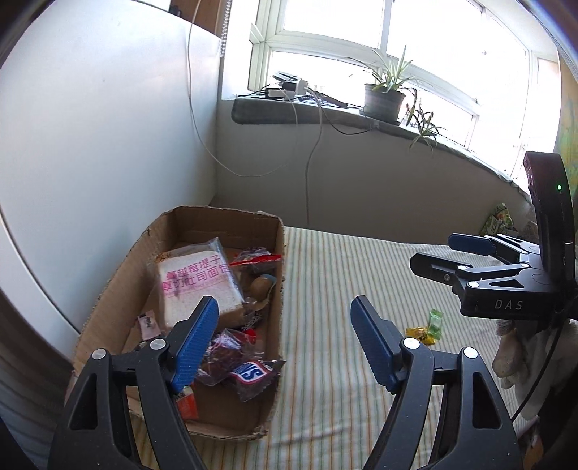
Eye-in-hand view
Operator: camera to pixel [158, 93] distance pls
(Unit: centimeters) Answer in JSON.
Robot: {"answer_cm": 26.5}
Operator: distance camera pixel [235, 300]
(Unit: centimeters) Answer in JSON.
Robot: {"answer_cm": 19.7}
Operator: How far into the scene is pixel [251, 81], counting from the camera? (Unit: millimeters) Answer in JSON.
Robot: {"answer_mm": 1033}
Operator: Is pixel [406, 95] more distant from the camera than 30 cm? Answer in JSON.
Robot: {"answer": true}
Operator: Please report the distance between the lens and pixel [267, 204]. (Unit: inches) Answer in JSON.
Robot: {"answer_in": 28.8}
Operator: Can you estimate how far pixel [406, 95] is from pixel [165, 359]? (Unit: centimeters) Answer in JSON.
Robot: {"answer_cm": 79.5}
